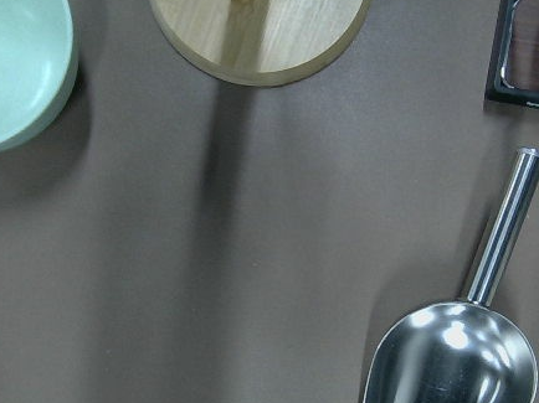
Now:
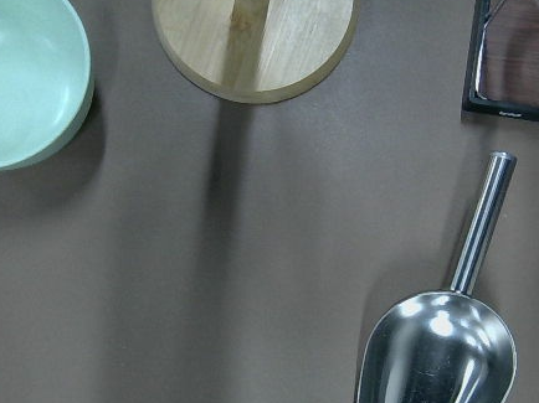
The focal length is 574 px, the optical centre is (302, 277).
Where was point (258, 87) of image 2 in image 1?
[261, 68]
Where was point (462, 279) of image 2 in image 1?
[481, 289]
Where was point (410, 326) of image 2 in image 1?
[421, 337]
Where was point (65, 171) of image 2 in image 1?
[46, 156]
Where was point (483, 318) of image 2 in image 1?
[502, 331]
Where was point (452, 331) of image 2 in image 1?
[467, 344]
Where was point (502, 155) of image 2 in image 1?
[531, 152]
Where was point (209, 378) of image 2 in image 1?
[200, 387]
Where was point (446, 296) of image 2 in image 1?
[462, 307]
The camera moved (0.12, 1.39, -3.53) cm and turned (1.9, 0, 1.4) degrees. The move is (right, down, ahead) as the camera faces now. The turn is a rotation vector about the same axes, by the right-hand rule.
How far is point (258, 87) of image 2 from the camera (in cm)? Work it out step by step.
Match in image 1: (261, 68)
Lens distortion: small
Without the rotation = (261, 68) rotated by (-1.9, 0, -1.4) degrees = (257, 90)
Parallax in y = 90 - 87 = 3 px, too small to triangulate
Depth by eye: about 41.1 cm
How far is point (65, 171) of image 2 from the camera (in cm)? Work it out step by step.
Match in image 1: (46, 156)
Lens distortion: small
Without the rotation = (46, 156) rotated by (-1.9, 0, -1.4) degrees = (45, 182)
Parallax in x = 45 - 65 = -20 px
Pixels from centre = 45 - 302 = -257 px
Depth = (focal length * move right - pixels from centre * move ahead) / parallax = (574 * 0.12 - (-257) * (-3.53)) / (-20) = (68.88 - 907.21) / (-20) = -838.33 / (-20) = 41.9 cm
